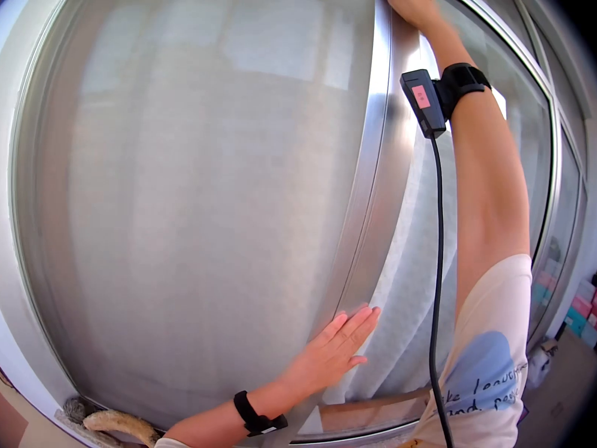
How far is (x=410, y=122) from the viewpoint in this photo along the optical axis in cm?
23.5

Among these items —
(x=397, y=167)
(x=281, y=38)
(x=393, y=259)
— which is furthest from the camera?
(x=393, y=259)

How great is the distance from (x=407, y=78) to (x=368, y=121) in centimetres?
7.1

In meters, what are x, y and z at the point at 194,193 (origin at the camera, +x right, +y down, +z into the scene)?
(-0.195, -0.059, 0.400)

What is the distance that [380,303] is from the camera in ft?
1.681

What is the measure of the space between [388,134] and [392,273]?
0.360m

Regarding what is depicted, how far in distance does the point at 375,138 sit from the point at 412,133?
0.172ft

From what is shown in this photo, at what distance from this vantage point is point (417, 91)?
0.176 meters

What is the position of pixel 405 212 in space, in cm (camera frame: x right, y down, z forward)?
(22.7, -2.5, 45.1)

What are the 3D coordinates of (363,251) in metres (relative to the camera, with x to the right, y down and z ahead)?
(0.079, 0.033, 0.271)

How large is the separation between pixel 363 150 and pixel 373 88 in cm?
7.8

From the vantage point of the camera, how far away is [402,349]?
60.6cm

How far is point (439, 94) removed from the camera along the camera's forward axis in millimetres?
165

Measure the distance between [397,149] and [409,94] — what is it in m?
0.071

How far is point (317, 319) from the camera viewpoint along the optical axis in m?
0.295

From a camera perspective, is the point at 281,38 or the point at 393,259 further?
the point at 393,259

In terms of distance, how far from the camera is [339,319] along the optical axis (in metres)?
0.286

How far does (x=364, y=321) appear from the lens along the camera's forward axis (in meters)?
0.287

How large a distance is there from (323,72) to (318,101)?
63mm

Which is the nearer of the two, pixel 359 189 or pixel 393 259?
pixel 359 189

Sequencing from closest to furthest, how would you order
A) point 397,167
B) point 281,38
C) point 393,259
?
point 397,167 < point 281,38 < point 393,259

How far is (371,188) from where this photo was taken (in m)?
0.253
